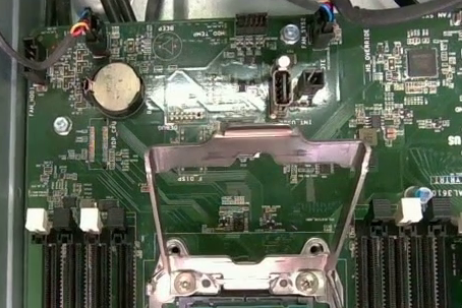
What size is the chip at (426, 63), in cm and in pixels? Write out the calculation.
Actual size ≈ 1.2 cm
Endpoints: (407, 63), (437, 63)
Size in pixels = 437 − 407 = 30 px
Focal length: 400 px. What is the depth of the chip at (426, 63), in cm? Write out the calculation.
Distance = focal length × actual size ÷ size in pixels = 400 × 1.2 ÷ 30 = 16.0 cm
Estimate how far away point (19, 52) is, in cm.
16.5
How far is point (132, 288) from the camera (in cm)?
16.0
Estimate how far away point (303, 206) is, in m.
0.159
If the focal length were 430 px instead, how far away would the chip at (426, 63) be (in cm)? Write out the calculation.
Distance = focal length × actual size ÷ size in pixels = 430 × 1.2 ÷ 30 = 17.2 cm
